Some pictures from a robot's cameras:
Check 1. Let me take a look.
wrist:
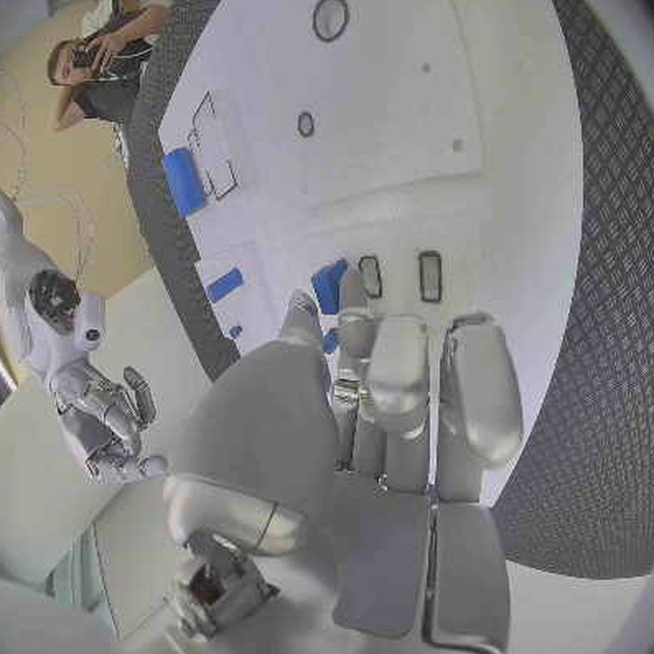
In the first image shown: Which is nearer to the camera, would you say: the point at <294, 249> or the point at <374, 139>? the point at <374, 139>
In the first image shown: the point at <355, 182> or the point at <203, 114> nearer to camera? the point at <355, 182>
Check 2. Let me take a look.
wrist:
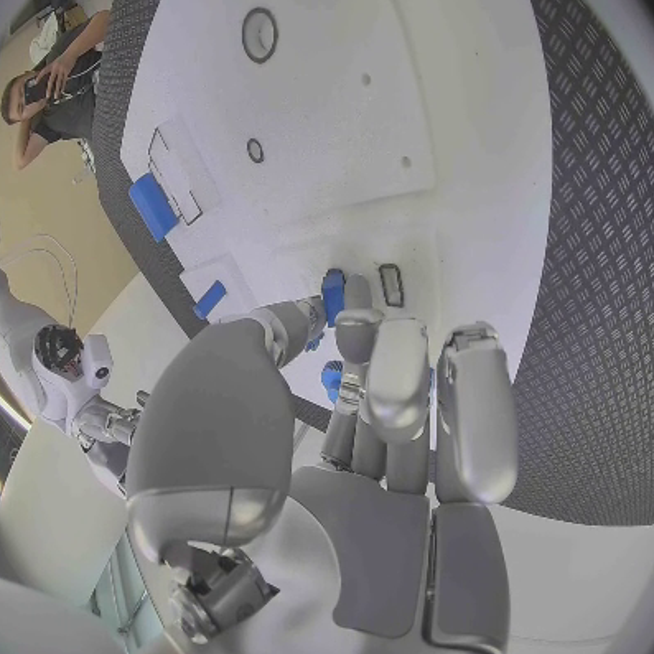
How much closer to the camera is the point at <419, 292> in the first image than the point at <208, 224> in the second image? 2.7 inches
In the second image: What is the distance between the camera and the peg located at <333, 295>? 5.0 inches
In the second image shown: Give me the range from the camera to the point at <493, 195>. 2.9 inches
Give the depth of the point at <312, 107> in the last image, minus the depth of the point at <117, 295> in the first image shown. -36.1 inches
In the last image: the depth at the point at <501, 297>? 3.7 inches
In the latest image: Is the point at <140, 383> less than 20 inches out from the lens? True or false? false
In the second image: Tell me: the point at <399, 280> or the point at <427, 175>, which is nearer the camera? the point at <427, 175>
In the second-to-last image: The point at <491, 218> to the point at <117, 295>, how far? 64.5 inches
